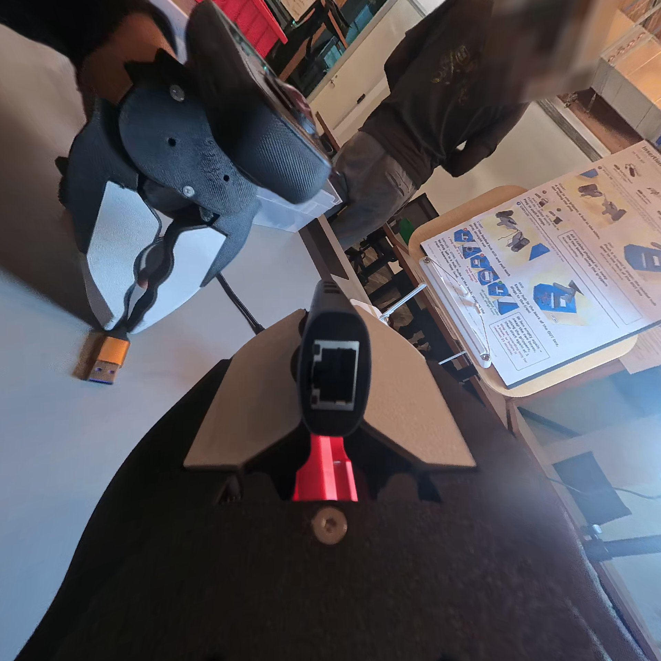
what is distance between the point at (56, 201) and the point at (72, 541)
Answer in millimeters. I'd say 218 mm.
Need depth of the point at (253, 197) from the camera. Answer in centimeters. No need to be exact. Close to 18 cm.
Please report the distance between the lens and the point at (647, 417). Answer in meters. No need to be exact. 2.75 m, roughly.
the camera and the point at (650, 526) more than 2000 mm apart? Yes
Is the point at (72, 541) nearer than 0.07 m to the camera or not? No
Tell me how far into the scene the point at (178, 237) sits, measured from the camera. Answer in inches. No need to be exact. 7 in or so.
